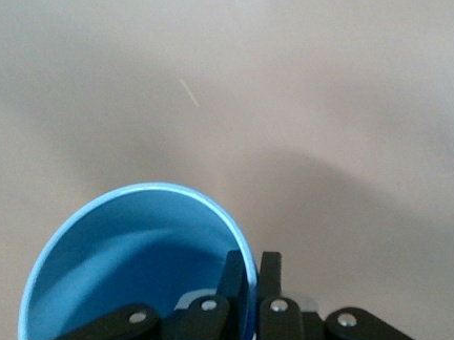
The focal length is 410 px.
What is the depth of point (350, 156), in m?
0.28
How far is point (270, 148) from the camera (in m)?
0.28
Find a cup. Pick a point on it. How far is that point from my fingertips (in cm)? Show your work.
Where the fingertips would meet: pixel (254, 291), depth ≈ 16.4 cm
Cup: pixel (151, 242), depth ≈ 18.3 cm
Ahead = object depth − fingertip depth = 18.3 − 16.4 = 1.9 cm
Right of the fingertips ≈ -4.7 cm
Down from the fingertips ≈ -1.5 cm
Distance = √(ahead² + right² + down²) = √(1.9² + (-4.7)² + (-1.5)²) = 5.3 cm
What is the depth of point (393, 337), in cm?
10.6
